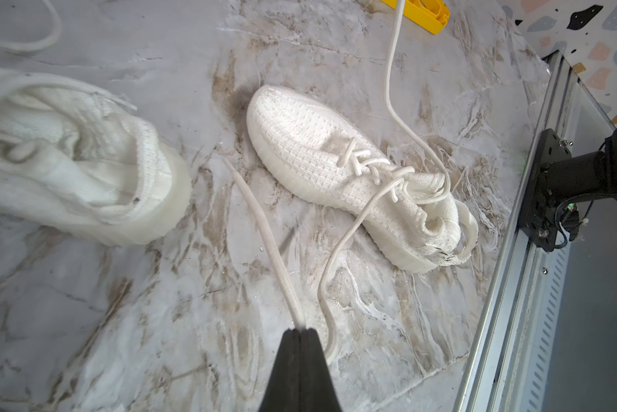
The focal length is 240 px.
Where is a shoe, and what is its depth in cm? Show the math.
Location: (65, 163)
Edges: (47, 225), (85, 83)
Apparent size = sqrt((85 - 47)^2 + (225 - 83)^2) = 147 px
Actual size ≈ 7.9 cm
Distance from the camera = focal length * actual size / apparent size = 240 * 7.9 / 147 = 12.9 cm
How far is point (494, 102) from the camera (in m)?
0.389
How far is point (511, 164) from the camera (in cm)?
37.6
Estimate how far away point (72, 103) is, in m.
0.131
